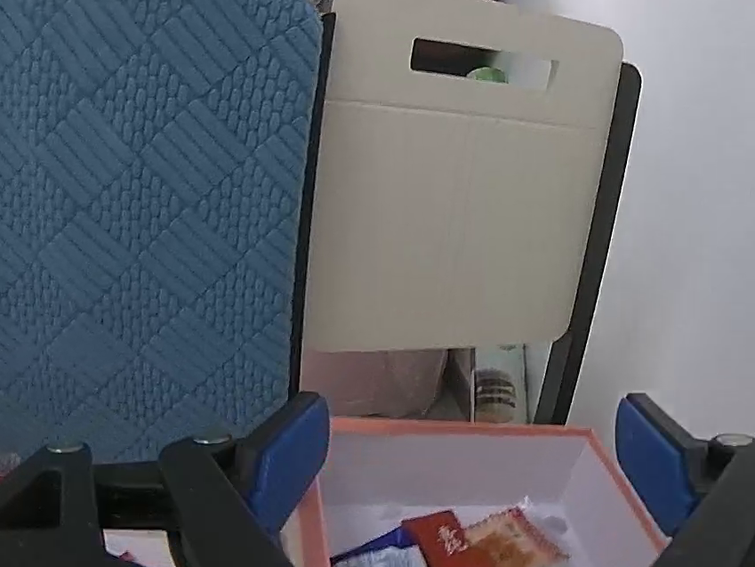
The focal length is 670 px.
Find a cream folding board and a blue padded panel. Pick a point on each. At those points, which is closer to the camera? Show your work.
Cream folding board: at (467, 196), depth ≈ 65.0 cm
Blue padded panel: at (107, 218), depth ≈ 49.2 cm
Depths: 49.2 < 65.0
Closer to the camera: blue padded panel
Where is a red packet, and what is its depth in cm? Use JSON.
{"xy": [449, 549], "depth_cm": 60.0}
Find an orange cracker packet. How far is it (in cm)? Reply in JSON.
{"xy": [509, 545], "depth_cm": 63.6}
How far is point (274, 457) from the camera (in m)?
0.103
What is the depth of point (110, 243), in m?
0.499
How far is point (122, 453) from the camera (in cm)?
56.7
